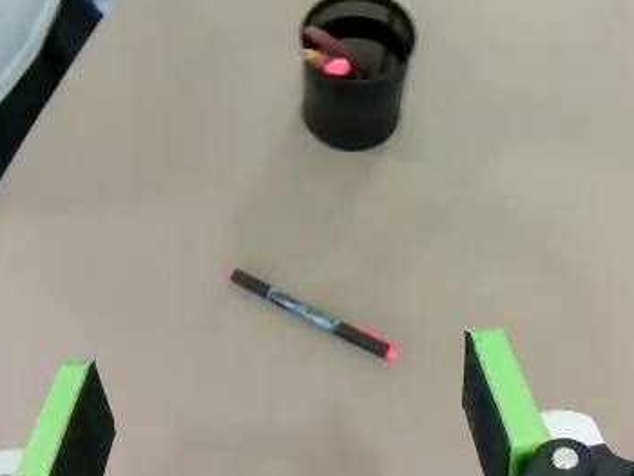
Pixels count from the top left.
> From this vantage point, how far off is the black pen at 312,315?
47.1 centimetres
> What's the depth to pixel 60,17?
75.7 centimetres
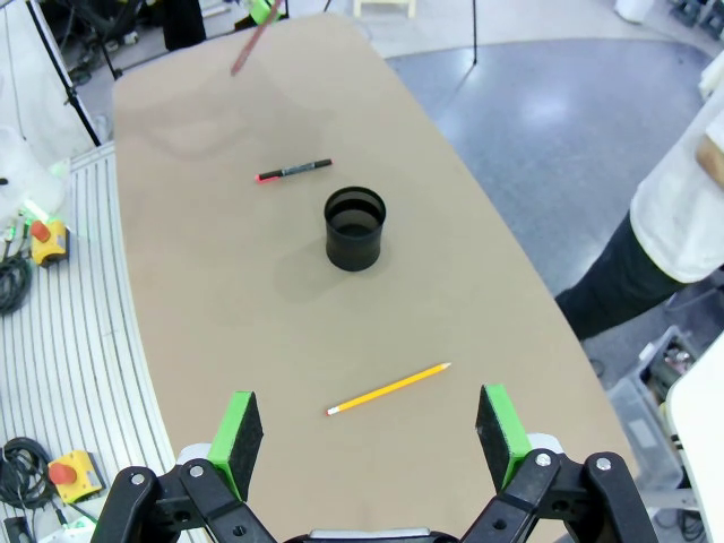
> From this vantage point, how far off is the brown tabletop at 205,284?
58.6 centimetres
> What's the depth to pixel 191,204?
64.5 centimetres
